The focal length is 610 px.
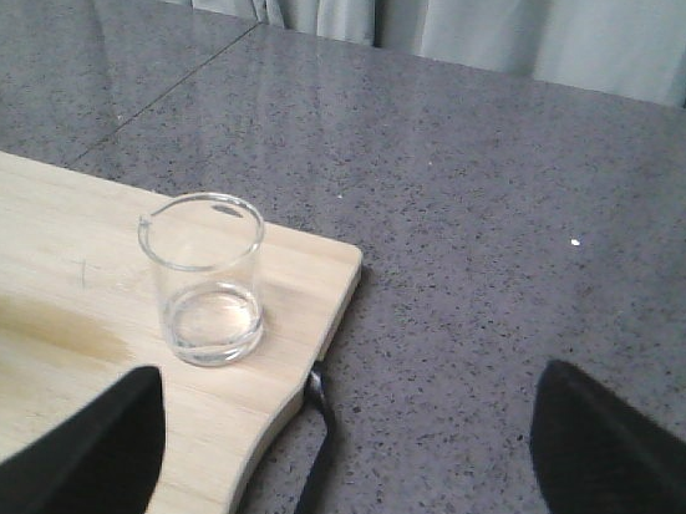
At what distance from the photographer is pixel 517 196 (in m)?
0.418

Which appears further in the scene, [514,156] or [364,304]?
[514,156]

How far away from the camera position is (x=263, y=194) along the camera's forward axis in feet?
1.309

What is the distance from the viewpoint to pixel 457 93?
533mm

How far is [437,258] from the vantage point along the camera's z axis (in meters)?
0.361

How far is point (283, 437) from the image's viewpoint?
263 millimetres

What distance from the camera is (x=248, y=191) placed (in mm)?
400

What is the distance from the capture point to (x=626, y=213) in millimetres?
409

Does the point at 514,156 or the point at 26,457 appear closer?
the point at 26,457

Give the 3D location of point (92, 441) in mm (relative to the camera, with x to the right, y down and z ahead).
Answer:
(-34, 25, 86)

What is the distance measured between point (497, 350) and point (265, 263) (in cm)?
12.7

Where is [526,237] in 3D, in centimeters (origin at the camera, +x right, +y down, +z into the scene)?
(11.6, -1.3, 38.2)

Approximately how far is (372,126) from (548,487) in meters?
0.398

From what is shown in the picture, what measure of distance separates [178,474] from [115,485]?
14.8cm

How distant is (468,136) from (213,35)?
0.918 ft

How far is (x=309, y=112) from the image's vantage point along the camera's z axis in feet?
1.599

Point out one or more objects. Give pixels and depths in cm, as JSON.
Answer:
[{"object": "counter", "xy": [516, 204], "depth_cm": 40.9}]

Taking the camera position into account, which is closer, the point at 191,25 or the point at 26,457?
the point at 26,457
